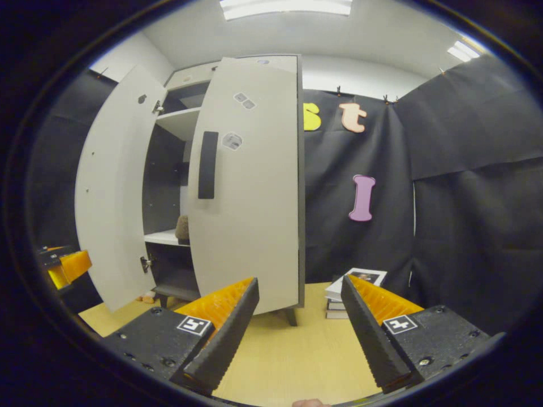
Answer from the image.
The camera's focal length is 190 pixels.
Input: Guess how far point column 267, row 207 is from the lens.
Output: 40.6 cm, roughly.
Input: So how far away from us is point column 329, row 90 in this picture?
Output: 107.2 cm, roughly.
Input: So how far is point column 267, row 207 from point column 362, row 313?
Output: Close to 33.9 cm.
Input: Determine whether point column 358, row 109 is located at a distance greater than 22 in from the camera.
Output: Yes.
